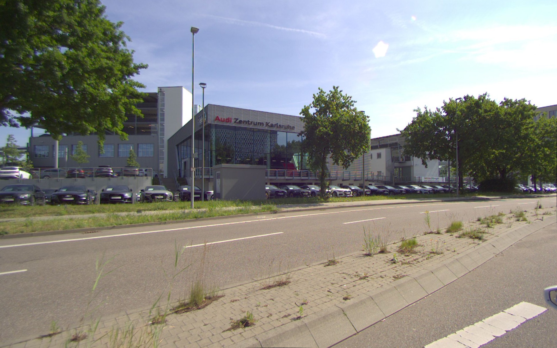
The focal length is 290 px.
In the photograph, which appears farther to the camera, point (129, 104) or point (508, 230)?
point (129, 104)

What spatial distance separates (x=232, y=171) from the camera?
2196cm

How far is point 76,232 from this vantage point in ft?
30.7

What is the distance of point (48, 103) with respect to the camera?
15.3 meters

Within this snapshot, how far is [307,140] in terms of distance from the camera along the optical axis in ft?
70.9

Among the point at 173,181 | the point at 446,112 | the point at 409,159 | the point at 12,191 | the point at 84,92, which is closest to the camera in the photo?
the point at 84,92

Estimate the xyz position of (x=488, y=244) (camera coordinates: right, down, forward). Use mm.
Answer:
(4310, 1350, 5917)

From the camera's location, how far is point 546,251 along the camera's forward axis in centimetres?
584

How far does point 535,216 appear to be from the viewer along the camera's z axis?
32.3ft

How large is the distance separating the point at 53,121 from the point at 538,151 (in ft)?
172

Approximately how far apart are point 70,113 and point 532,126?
4734 cm

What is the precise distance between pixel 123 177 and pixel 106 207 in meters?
19.1

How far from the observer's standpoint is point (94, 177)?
101 ft

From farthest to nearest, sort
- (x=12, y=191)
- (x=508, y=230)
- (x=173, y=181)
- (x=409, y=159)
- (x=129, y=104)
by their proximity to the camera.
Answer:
1. (x=409, y=159)
2. (x=173, y=181)
3. (x=12, y=191)
4. (x=129, y=104)
5. (x=508, y=230)

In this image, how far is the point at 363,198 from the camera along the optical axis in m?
23.4

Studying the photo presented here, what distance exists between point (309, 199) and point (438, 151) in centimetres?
1785

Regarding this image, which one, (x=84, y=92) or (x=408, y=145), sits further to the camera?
(x=408, y=145)

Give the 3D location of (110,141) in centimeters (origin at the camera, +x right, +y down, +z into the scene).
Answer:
(-4099, -793, 6886)

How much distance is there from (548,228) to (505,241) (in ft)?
11.3

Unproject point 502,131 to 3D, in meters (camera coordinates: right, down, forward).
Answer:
(22.28, -4.27, 28.69)

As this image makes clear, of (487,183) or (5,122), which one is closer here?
(5,122)

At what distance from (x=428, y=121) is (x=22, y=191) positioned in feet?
115

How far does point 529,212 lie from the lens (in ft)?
35.8
